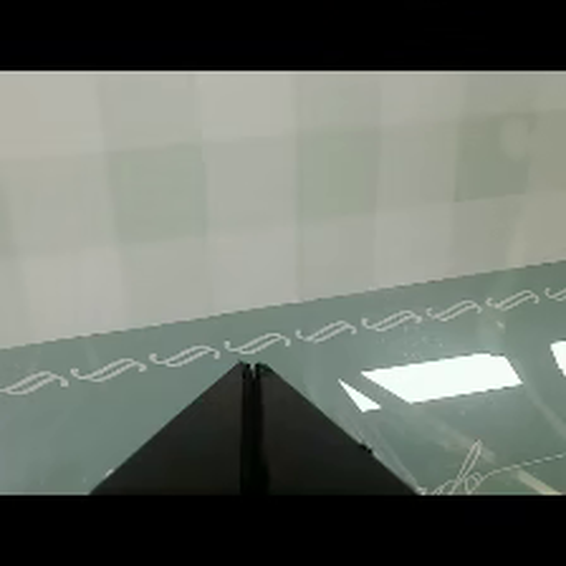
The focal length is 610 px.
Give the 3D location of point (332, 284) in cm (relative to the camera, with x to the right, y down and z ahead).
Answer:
(3.2, -0.4, 28.8)

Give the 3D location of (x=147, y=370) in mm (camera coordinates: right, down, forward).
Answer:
(-54, 36, 281)

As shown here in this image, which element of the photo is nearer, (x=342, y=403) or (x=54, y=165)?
(x=54, y=165)

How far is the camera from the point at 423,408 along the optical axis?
13.05 inches

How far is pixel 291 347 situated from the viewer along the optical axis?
296mm

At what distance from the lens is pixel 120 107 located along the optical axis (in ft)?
0.77

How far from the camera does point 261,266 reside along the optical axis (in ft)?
0.90

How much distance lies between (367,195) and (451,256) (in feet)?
0.19

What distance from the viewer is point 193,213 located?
25.8 centimetres

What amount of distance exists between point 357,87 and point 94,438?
199 millimetres

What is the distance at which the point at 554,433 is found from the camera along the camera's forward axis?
0.36 meters

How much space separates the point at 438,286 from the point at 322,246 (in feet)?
0.22

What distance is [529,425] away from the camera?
1.171ft

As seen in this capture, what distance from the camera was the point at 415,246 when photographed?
0.29m

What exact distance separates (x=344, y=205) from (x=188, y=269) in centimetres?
7.6

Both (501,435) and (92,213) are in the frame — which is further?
(501,435)

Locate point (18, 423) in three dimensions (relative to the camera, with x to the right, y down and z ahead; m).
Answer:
(-0.111, 0.059, 0.275)

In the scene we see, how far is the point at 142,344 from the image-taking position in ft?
0.90

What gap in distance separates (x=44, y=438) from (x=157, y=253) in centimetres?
10.3

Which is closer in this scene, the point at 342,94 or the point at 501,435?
the point at 342,94

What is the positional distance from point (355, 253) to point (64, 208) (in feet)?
0.43
